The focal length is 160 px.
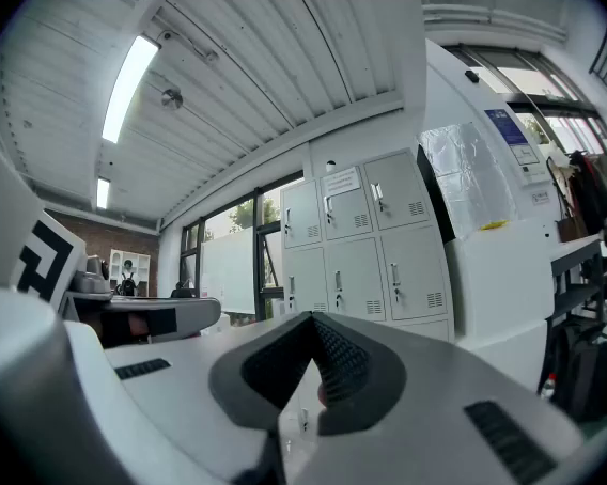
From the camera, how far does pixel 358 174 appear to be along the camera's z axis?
879mm

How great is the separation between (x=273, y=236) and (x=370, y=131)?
68.12 inches

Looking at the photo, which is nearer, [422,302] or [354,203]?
[422,302]

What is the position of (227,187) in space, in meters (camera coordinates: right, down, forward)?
(-1.233, -0.871, 2.393)

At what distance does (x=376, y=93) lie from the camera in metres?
1.21

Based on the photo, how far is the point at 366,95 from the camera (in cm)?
124.8

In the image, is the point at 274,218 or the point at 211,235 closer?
the point at 274,218

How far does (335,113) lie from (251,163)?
4.052 ft

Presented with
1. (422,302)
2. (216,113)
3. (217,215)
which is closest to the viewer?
(422,302)

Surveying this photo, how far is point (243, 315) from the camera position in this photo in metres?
2.28

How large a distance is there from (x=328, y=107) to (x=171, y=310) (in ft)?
6.76

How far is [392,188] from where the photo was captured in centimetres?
76.8

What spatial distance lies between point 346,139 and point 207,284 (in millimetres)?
2214

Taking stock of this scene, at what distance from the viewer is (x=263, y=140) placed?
1.86 meters

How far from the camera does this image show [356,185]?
0.88 meters

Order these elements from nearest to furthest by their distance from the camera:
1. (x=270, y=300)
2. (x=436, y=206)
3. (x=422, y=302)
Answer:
(x=422, y=302) < (x=436, y=206) < (x=270, y=300)

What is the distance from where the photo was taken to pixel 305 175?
5.351 ft

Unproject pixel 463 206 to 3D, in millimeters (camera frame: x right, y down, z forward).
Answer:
(804, -174, 590)

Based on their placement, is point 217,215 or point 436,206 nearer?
point 436,206

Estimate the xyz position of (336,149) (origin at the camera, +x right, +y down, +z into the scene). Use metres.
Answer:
(0.333, -0.978, 1.516)

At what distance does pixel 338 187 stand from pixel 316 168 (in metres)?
0.81

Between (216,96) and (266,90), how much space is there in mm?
518

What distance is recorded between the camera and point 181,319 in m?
0.11
